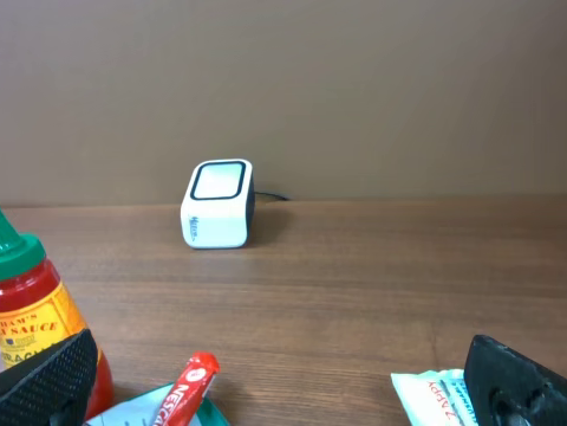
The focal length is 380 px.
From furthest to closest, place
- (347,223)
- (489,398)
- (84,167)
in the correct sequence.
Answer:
(84,167), (347,223), (489,398)

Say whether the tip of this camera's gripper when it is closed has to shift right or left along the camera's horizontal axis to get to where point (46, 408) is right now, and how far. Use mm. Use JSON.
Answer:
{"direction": "left", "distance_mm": 47}

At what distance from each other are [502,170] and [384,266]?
0.276 m

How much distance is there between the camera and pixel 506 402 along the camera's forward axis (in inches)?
3.12

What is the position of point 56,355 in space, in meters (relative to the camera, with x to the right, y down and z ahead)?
(-0.047, 0.029, 0.078)

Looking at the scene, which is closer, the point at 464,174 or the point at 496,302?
the point at 496,302

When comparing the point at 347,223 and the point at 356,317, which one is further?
the point at 347,223

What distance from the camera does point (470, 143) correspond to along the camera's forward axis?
56.5 cm

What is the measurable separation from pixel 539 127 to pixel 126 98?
0.620 metres

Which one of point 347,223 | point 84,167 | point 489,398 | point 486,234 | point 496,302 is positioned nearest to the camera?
point 489,398

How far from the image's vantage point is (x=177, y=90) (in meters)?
0.591

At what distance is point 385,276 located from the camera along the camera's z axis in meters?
0.435

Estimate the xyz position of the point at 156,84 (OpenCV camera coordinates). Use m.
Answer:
(-0.197, -0.199, 0.591)

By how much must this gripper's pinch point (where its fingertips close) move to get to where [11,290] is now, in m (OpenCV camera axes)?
(-0.167, 0.013, 0.138)

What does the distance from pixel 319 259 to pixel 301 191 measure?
0.617ft

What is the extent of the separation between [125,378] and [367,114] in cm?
45.6

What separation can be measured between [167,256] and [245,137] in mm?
222

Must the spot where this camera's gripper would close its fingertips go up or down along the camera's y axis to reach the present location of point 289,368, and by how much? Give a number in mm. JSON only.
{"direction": "down", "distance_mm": 98}

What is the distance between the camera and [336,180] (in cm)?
62.2

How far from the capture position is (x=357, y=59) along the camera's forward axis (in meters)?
0.535

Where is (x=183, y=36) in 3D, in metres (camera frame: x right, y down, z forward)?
(-0.145, -0.257, 0.553)

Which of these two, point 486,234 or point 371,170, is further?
point 371,170

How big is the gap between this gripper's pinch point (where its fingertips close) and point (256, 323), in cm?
29.8

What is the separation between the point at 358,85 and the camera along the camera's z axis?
1.805 feet

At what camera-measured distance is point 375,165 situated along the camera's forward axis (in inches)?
23.65

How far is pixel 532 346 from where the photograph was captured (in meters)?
0.326

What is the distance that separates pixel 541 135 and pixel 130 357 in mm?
599
